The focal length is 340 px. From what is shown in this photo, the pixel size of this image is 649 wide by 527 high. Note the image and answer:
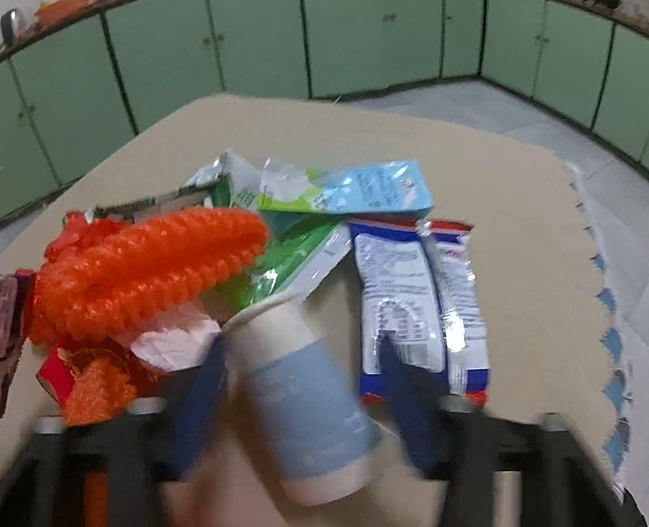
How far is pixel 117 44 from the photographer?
3.263ft

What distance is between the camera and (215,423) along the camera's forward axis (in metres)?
0.159

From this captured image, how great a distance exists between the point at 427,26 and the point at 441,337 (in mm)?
2087

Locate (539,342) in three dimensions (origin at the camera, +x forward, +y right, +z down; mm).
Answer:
(178, 133, 49)

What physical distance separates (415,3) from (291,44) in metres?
0.796

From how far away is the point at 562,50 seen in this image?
1358 mm

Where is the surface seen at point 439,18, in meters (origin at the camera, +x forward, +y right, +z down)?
(1.590, 0.717, -1.450)

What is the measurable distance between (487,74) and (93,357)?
103.68 inches

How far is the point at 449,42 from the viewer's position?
174.5cm

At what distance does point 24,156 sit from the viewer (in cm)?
104.3

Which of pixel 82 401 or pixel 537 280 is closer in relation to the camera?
pixel 82 401

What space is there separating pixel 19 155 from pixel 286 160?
153.0cm

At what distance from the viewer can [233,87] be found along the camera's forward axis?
54.80 inches

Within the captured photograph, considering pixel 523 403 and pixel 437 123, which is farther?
pixel 437 123

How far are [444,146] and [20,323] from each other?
1.277 ft

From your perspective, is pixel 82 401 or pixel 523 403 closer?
pixel 82 401

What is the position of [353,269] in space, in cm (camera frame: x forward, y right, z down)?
(22.7, 1.9, 0.4)

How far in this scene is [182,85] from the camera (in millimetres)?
1268

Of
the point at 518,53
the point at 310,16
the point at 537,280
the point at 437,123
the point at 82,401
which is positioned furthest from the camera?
the point at 518,53

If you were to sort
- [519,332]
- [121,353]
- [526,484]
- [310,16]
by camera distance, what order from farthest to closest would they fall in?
[310,16], [519,332], [121,353], [526,484]

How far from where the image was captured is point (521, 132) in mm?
1508

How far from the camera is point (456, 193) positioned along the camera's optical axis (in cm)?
28.0

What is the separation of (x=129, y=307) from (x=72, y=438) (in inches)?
2.70
